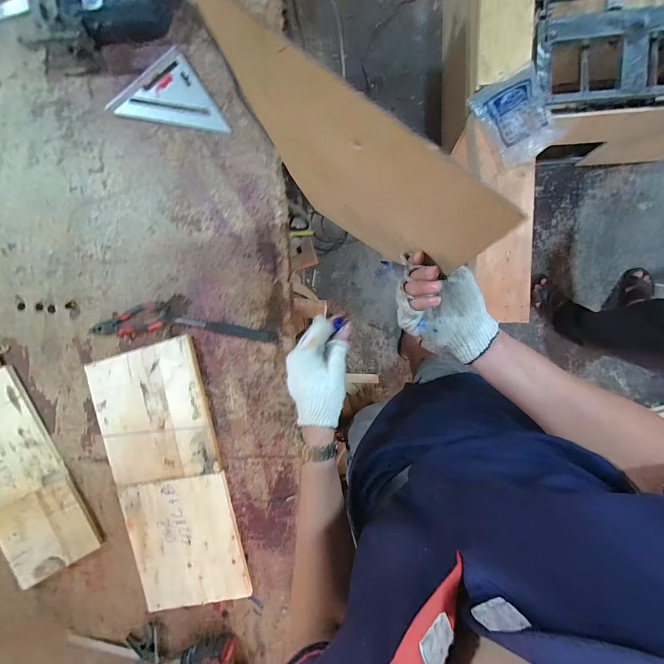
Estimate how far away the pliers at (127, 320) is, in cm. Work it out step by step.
Edge pixels: (89, 330), (170, 311)
Real size across the view ≈ 17.3 cm
Size in the image = √((170 - 89)² + (330 - 311)²) = 83 px
Focal length ≈ 320 px
Distance = focal length · real size / size in the image = 320 · 17.3 / 83 = 66.7 cm
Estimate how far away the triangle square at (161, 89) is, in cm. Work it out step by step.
Edge pixels: (162, 55), (230, 133)
Real size across the view ≈ 20.1 cm
Size in the image = √((230 - 162)² + (133 - 55)²) = 103 px
Distance = focal length · real size / size in the image = 320 · 20.1 / 103 = 62.4 cm
